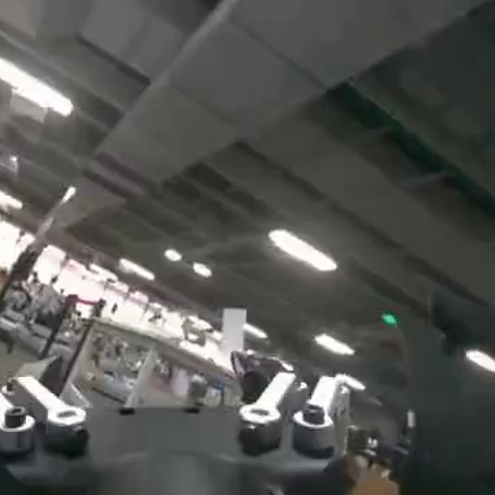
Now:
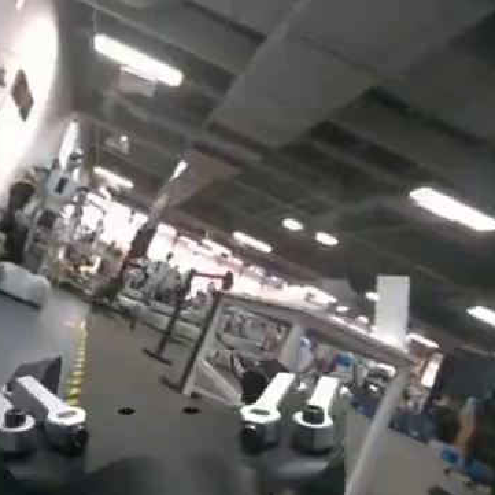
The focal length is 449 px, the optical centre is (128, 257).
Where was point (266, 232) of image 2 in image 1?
[150, 260]
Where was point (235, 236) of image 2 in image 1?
[121, 262]
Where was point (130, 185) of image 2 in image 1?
[20, 206]
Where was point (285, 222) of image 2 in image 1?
[167, 253]
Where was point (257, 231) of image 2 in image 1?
[141, 259]
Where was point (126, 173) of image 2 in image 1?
[16, 193]
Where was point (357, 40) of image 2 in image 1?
[225, 97]
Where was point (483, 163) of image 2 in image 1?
[324, 213]
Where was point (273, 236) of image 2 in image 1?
[156, 265]
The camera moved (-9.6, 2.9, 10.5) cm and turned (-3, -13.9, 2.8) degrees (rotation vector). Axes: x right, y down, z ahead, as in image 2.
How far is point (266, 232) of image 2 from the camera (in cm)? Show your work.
Same point in image 1: (150, 260)
Lens distortion: small
Corrected for the turn = (150, 260) rotated by (3, 13.9, -2.8) degrees = (262, 232)
Parallax in x = 262 - 266 = -4 px, too small to triangulate
Estimated depth ~ 853.8 cm
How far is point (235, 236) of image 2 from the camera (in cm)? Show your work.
Same point in image 1: (121, 262)
Lens distortion: small
Corrected for the turn = (121, 262) rotated by (3, 13.9, -2.8) degrees = (231, 236)
Parallax in x = 231 - 235 = -4 px, too small to triangulate
Estimated depth ~ 848.4 cm
